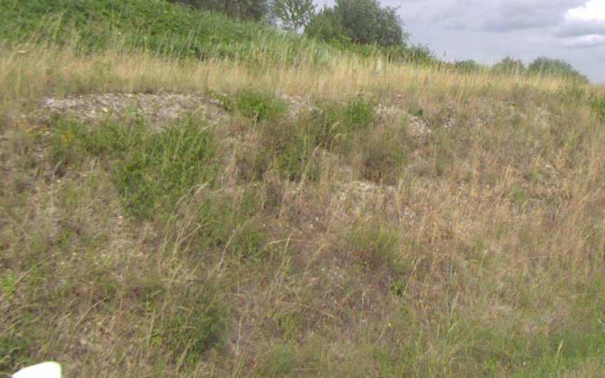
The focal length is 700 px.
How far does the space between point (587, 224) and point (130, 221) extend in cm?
621

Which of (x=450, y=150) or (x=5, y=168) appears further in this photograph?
(x=450, y=150)

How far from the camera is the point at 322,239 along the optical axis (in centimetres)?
688

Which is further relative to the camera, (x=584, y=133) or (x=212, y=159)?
(x=584, y=133)

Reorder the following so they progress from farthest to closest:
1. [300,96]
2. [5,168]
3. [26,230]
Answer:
[300,96] → [5,168] → [26,230]

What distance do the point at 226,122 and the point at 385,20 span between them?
2673 inches

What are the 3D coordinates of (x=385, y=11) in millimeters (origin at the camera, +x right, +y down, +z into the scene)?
(9209, -18727, 75057)

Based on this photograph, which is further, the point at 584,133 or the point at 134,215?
the point at 584,133

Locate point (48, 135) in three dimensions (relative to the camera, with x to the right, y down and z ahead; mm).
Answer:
(-2277, -474, 6467)

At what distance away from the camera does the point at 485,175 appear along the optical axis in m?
9.51

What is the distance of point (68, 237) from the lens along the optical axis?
573 cm

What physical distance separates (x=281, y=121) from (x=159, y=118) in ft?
4.58

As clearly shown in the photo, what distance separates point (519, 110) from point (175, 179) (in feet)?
25.8

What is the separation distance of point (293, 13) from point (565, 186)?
4861cm

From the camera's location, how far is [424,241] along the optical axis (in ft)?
24.7

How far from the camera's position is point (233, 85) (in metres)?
9.20

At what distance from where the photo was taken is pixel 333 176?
7.82m

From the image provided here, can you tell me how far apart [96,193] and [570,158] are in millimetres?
8273

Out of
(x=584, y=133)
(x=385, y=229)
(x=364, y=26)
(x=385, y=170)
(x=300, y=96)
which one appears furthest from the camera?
(x=364, y=26)

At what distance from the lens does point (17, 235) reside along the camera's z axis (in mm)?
5551

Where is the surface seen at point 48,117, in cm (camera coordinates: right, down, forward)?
(-243, -67, 687)

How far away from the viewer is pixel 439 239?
7619 millimetres

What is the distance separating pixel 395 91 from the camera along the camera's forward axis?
11075 mm
